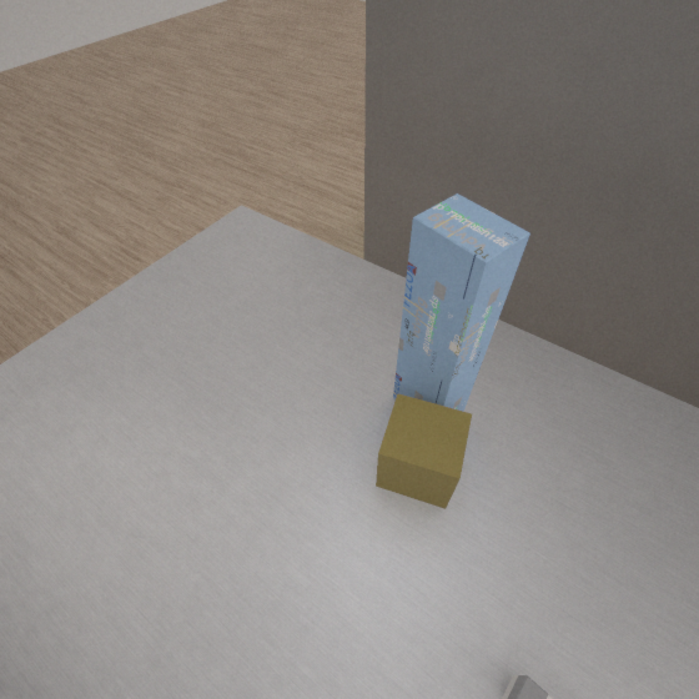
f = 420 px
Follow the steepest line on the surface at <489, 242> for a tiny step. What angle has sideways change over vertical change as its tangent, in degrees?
90

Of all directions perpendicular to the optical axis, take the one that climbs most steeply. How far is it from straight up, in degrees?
51

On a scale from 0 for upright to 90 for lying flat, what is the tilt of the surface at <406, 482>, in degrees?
0

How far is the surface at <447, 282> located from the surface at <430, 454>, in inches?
5.2

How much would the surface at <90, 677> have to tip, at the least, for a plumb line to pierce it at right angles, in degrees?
0

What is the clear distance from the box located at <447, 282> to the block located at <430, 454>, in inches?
0.2

